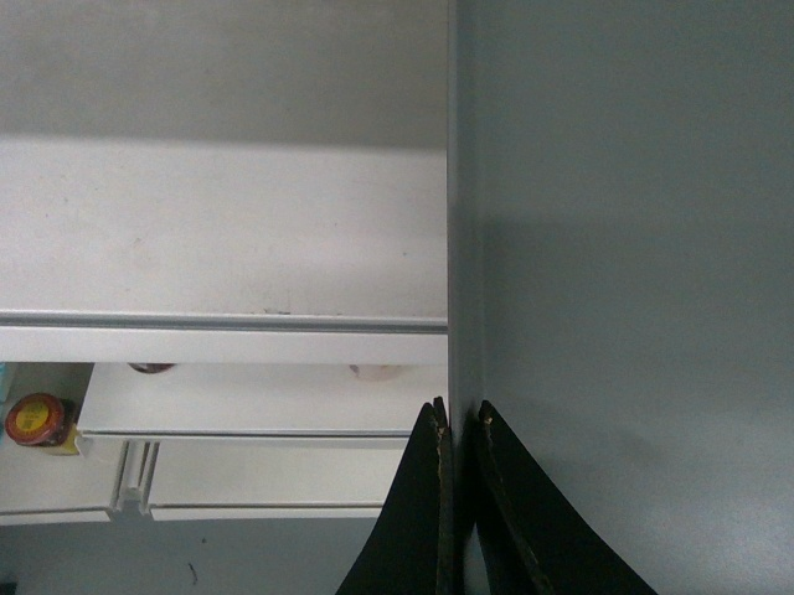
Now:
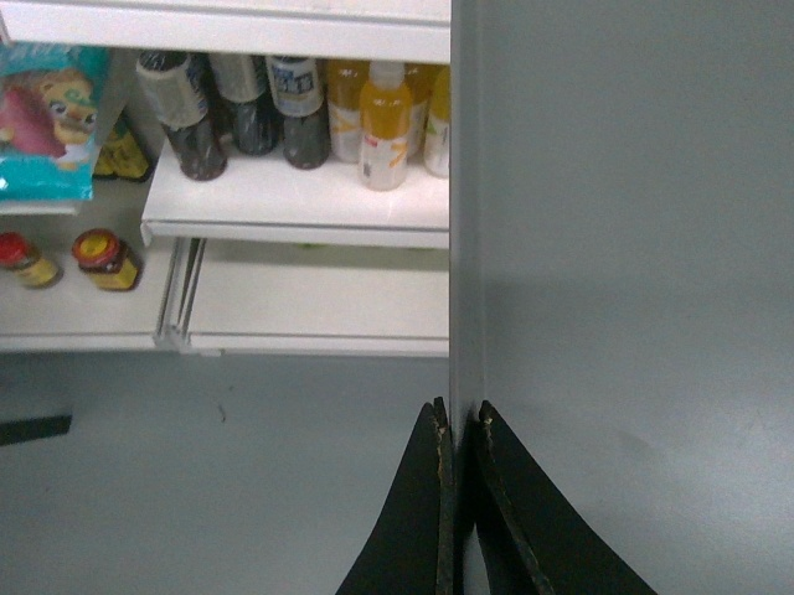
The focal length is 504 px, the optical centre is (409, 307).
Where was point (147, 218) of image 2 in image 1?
[83, 429]
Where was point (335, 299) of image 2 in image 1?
[320, 460]
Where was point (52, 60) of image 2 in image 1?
out of view
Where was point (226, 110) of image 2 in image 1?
hidden
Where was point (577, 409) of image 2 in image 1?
moved
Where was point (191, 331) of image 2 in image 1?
[152, 504]
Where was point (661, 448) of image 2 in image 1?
moved
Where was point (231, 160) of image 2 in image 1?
hidden
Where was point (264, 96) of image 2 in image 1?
hidden
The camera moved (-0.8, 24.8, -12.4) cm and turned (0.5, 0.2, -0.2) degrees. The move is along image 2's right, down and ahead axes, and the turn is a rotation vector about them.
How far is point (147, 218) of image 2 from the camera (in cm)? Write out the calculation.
Same point in image 1: (83, 429)
Lens distortion: small
Corrected for the turn = (83, 429) rotated by (-0.5, -0.2, 0.2) degrees = (79, 433)
Parallax in y = 433 - 218 = 215 px
Pixels from centre = 433 - 307 = 126 px
Depth = (focal length × move down - pixels from centre × move ahead) / parallax = (504 × 24.8 - 126 × (-12.4)) / 215 = (12499.2 - (-1562.4)) / 215 = 14061.6 / 215 = 65.4 cm
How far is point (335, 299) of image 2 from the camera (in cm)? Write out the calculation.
Same point in image 1: (320, 460)
Lens distortion: small
Corrected for the turn = (320, 460) rotated by (-0.5, -0.2, 0.2) degrees = (317, 465)
Parallax in y = 465 - 299 = 166 px
Pixels from centre = 465 - 307 = 158 px
Depth = (focal length × move down - pixels from centre × move ahead) / parallax = (504 × 24.8 - 158 × (-12.4)) / 166 = (12499.2 - (-1959.2)) / 166 = 14458.4 / 166 = 87.1 cm
